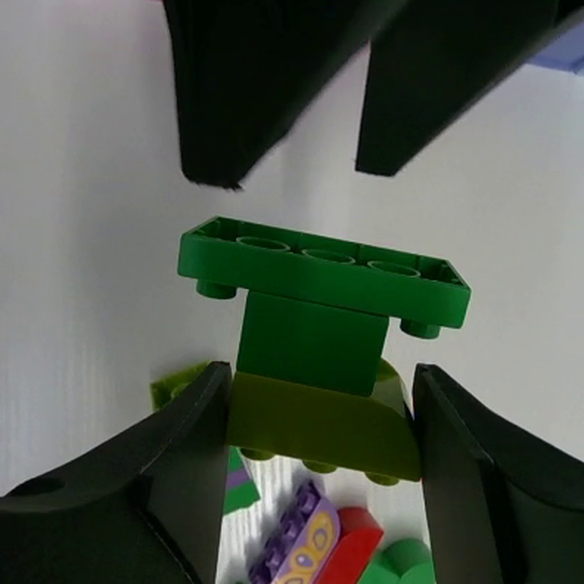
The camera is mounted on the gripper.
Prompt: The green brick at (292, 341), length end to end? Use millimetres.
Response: 31mm.

